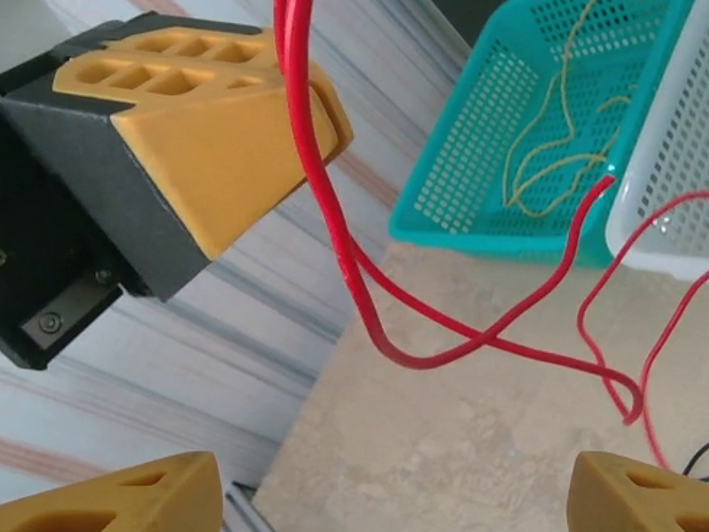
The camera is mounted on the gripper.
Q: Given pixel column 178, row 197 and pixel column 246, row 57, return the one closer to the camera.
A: Pixel column 178, row 197
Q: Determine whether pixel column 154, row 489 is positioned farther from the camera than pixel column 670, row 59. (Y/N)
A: N
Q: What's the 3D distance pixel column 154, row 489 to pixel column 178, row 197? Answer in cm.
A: ~6.1 centimeters
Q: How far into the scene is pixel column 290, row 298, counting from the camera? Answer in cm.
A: ~81.8 centimeters
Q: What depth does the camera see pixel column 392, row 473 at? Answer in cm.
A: ~59.9 centimeters
